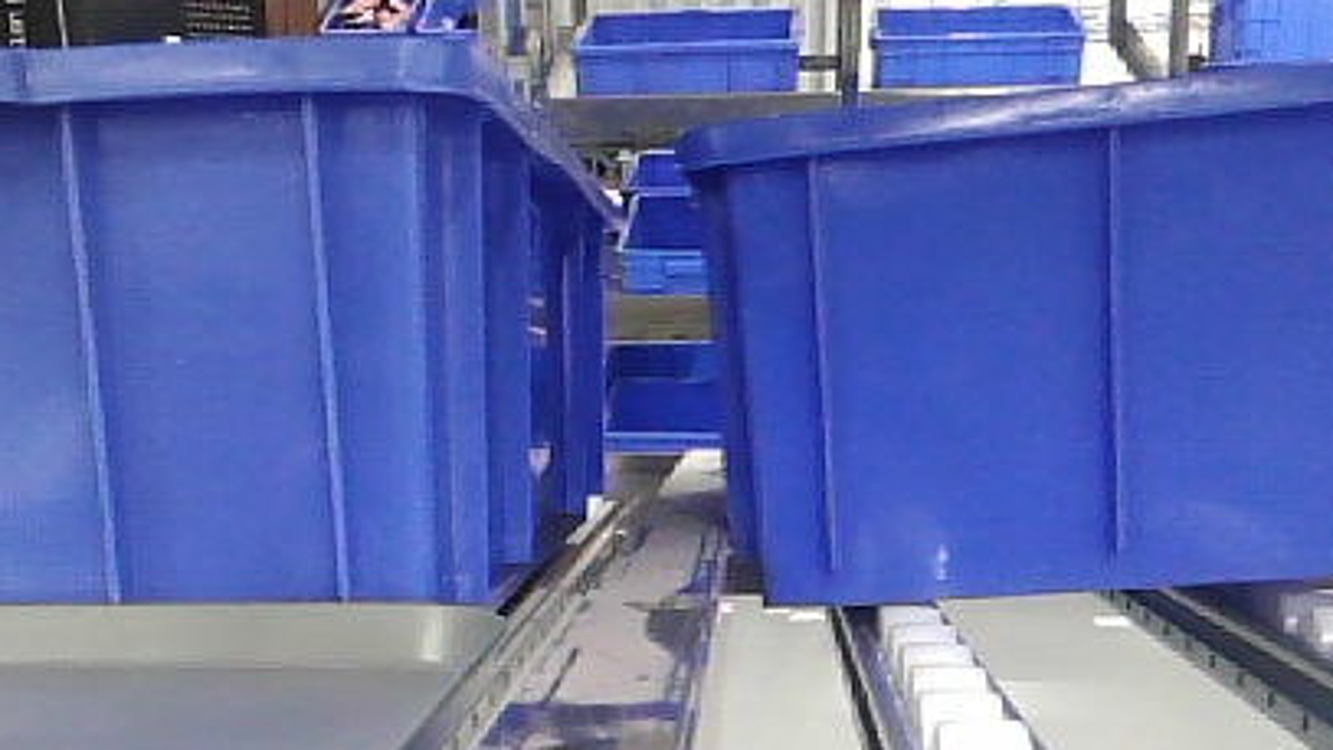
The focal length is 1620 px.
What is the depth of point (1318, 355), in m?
0.554
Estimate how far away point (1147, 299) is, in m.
0.551
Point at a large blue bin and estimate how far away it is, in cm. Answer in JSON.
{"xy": [224, 316], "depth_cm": 45.0}
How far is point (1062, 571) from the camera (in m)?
0.574
